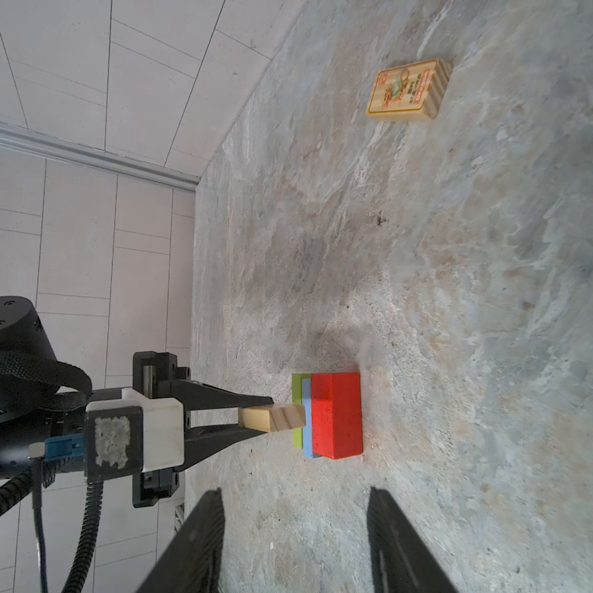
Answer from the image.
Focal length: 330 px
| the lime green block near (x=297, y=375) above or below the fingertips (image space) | above |
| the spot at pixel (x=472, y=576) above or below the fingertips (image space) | below |
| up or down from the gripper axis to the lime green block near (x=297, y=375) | down |
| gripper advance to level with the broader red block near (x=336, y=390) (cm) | 14.4 |
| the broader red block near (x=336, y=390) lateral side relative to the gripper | right |
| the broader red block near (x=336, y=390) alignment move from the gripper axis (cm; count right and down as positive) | (3.4, 7.3) |
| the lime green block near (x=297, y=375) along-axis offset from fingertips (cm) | 18.4 |
